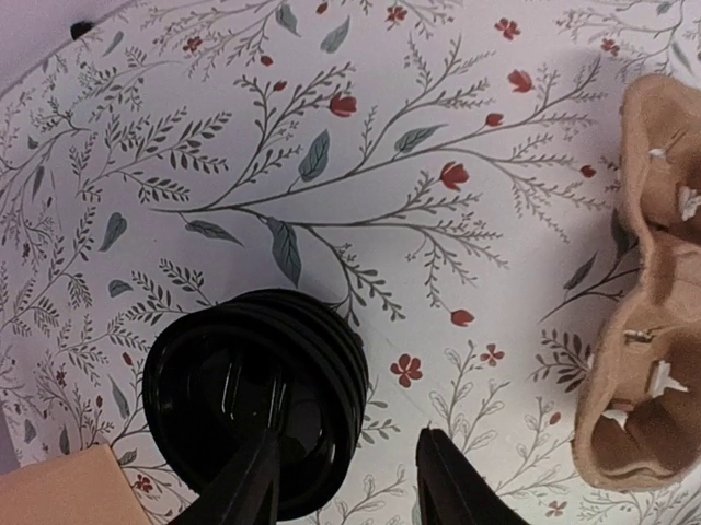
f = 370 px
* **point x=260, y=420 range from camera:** 15.6 cm
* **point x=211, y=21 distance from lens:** 22.2 cm
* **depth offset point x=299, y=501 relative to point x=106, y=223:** -10.4 cm
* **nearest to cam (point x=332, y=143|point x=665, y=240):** point x=665, y=240
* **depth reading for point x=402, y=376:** 18.8 cm
